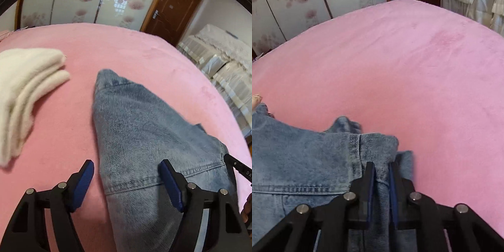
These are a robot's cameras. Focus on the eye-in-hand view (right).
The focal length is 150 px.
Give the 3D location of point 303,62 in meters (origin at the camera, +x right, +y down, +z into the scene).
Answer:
(-0.265, -0.224, 0.469)

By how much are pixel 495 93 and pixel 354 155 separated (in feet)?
0.715

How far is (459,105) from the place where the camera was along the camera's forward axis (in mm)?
185

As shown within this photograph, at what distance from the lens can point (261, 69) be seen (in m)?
0.740

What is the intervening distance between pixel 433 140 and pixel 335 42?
52.7 cm

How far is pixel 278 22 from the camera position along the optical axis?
134.3 cm

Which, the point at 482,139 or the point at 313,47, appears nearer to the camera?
the point at 482,139

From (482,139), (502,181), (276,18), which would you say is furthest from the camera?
(276,18)

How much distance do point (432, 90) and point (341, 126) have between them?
0.459 feet

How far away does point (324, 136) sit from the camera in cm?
18.1

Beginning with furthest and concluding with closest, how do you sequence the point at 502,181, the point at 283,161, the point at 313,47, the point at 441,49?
the point at 313,47 > the point at 441,49 > the point at 283,161 > the point at 502,181

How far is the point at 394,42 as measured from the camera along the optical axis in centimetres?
35.1

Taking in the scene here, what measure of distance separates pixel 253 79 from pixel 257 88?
311 mm

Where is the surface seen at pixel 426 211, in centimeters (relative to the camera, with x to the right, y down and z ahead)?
(2.4, 4.3, 6.6)

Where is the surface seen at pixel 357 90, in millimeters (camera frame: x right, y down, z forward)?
(-35, -62, 263)

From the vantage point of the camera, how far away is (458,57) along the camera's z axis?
0.251 m

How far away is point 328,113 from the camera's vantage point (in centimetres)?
24.8

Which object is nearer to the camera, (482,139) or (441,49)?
(482,139)

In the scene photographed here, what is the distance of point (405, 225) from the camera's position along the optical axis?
6.6cm

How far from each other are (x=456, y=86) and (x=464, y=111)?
0.051 m

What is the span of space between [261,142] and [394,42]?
0.363m

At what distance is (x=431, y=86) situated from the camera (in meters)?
0.220

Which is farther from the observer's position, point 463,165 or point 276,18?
point 276,18
